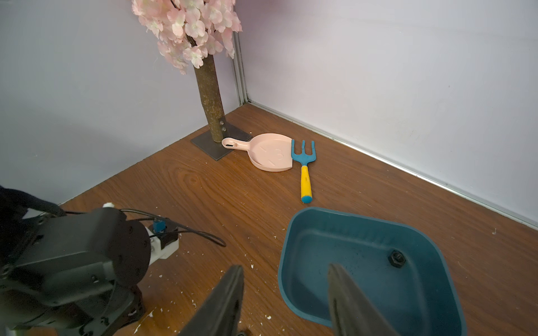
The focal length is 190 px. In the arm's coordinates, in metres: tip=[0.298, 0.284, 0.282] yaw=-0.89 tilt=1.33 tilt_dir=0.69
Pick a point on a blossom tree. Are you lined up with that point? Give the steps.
Blossom tree: pixel (193, 27)
Where the gripper would land, going straight down: below the image
Error right in the image ≈ -0.166 m
Error up in the image ≈ 0.393 m
Image right, in the arm's axes = (cos(yaw), sin(yaw)) = (cos(-0.89), sin(-0.89)) = (0.629, -0.777)
Image up, in the arm's axes = (-sin(yaw), cos(yaw)) = (0.777, 0.629)
Move = error right × image right + error up × image up = -0.166 × (0.629, -0.777) + 0.393 × (0.777, 0.629) = (0.201, 0.376) m
Target = tip + move = (0.298, 0.284) + (0.201, 0.376) = (0.499, 0.660) m
Length of the move = √(0.201² + 0.376²) = 0.426 m
Lined up (within 0.02 m)? 0.426 ≥ 0.02, so no
